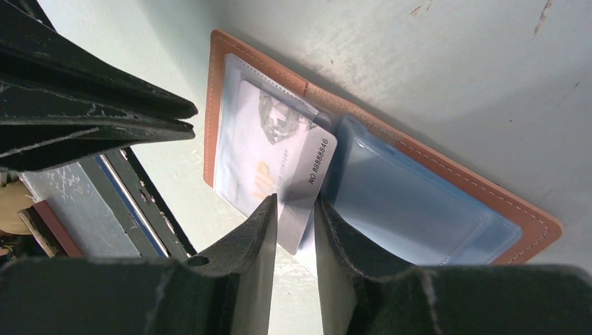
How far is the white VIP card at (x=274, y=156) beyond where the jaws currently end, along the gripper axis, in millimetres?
14 mm
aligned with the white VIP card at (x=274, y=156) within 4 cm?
Yes
